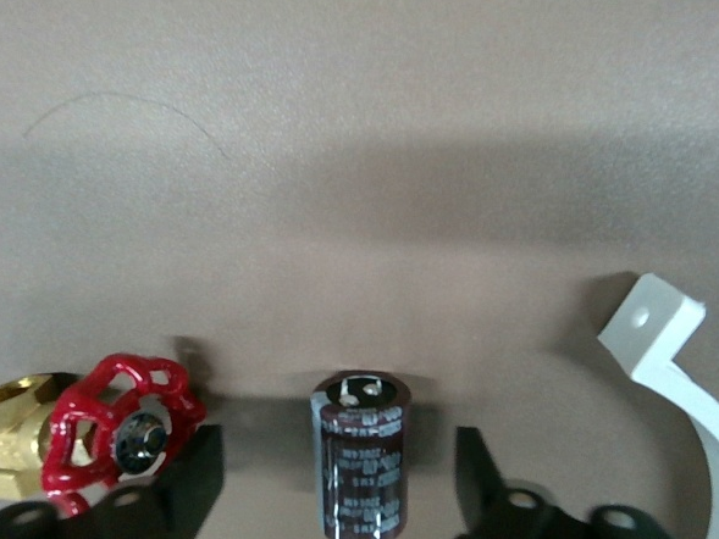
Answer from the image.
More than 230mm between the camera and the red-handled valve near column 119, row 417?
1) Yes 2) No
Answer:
2
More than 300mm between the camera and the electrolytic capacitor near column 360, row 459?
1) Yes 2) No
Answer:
2
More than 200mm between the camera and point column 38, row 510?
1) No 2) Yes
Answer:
1
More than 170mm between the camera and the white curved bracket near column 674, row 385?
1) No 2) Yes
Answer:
1
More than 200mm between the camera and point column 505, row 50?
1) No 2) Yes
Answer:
1
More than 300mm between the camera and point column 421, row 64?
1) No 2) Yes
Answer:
1
